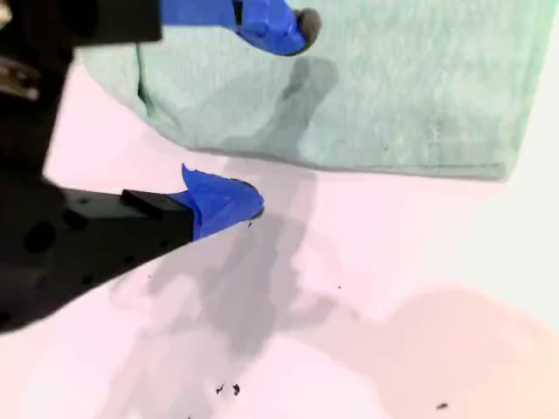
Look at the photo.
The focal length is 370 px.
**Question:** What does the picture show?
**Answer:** A black robot gripper with blue material on its fingertips hovers over a white surface with a pale green cloth and a few dark specks.

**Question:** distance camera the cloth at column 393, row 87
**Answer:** approx. 135 millimeters

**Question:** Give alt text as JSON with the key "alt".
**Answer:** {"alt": "A black gripper with blue-wrapped fingertips above a pale green cloth on a white surface"}

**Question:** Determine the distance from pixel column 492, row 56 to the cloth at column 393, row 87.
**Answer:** approx. 31 millimeters

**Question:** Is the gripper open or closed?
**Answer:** Open

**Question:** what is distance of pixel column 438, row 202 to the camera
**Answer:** approx. 127 millimeters

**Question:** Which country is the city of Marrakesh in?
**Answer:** Morocco

